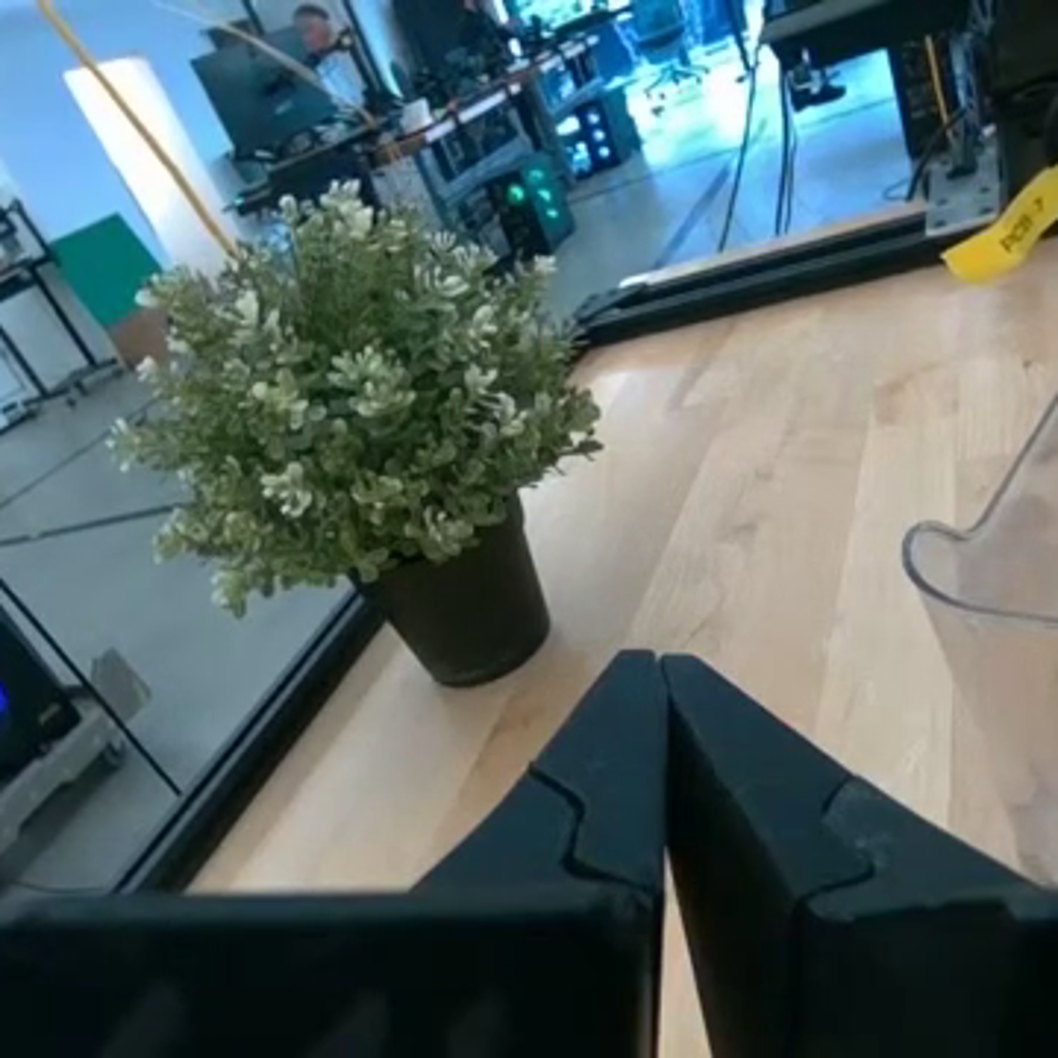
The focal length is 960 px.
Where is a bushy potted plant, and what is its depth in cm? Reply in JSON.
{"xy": [374, 407], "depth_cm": 33.1}
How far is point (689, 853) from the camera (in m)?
0.088
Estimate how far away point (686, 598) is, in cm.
44.9
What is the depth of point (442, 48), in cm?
451.1
